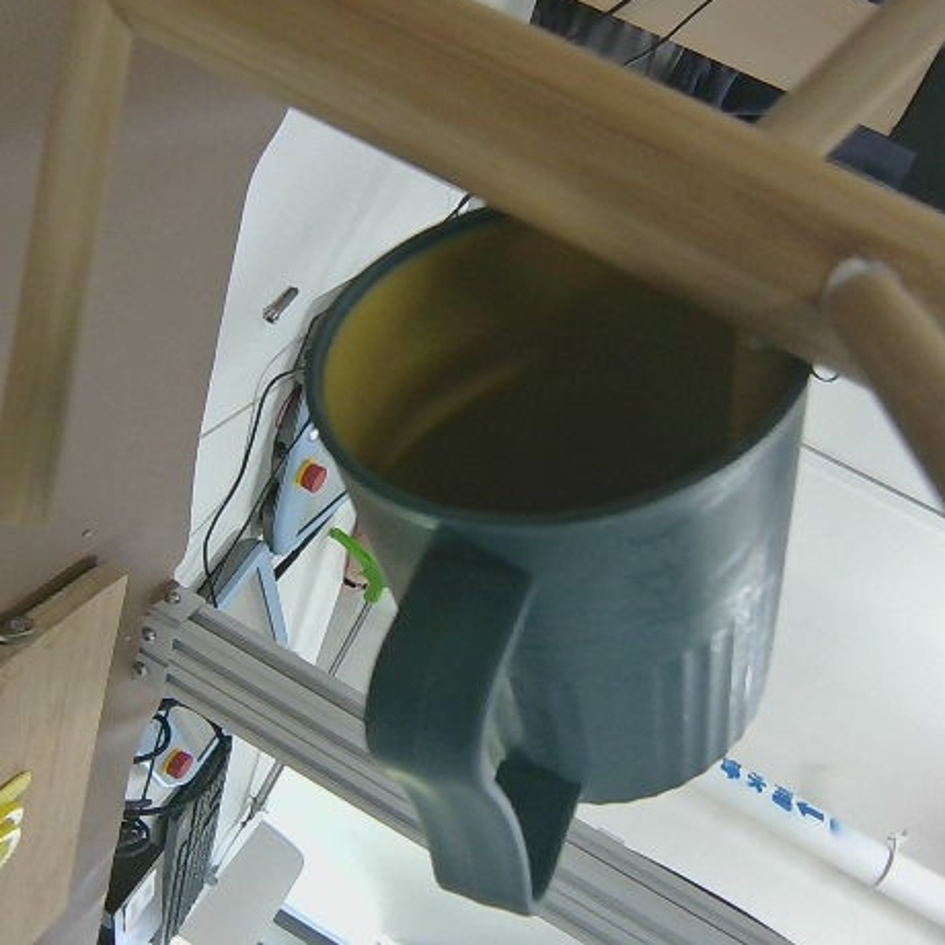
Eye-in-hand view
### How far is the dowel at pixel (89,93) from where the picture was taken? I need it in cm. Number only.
13.6

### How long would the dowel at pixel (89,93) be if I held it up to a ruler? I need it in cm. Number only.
7.8

